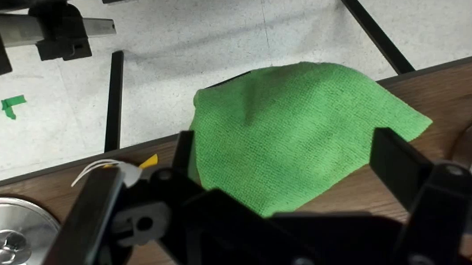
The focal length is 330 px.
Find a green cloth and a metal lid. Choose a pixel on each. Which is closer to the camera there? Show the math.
Green cloth: pixel (285, 121), depth ≈ 23.5 cm
Metal lid: pixel (5, 230), depth ≈ 28.4 cm
Depths: 23.5 < 28.4
Answer: green cloth
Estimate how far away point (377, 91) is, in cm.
23.6
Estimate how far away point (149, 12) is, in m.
0.973
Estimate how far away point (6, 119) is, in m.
1.046
